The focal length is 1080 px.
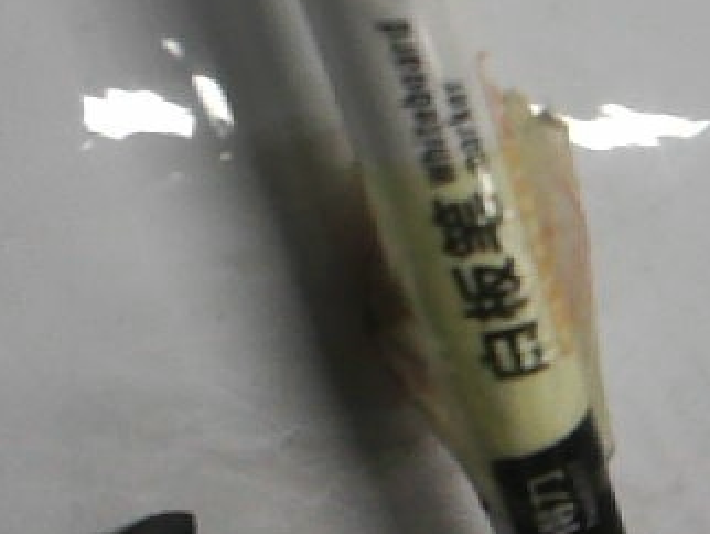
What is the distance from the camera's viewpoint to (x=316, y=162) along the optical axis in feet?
0.406

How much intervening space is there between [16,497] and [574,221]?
71mm

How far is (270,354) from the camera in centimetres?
12.6

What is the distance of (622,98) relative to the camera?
13.8cm

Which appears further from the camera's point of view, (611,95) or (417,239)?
(611,95)

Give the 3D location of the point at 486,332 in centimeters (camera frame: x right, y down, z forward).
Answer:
(1.3, 0.6, 10.6)

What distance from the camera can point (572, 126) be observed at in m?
0.136

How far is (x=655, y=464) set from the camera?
15.4 centimetres

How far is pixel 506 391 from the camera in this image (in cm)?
10.8

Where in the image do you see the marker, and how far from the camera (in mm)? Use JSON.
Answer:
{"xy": [508, 378], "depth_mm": 108}

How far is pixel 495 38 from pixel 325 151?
2.5 centimetres

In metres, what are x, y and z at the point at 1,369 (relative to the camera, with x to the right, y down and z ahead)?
(-0.035, 0.010, 0.113)

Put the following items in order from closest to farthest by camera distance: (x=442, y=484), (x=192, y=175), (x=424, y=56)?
(x=424, y=56) < (x=192, y=175) < (x=442, y=484)

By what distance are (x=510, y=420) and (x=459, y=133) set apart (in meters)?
0.030

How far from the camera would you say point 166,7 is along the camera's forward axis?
11.3 cm

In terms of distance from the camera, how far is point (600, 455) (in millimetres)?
118
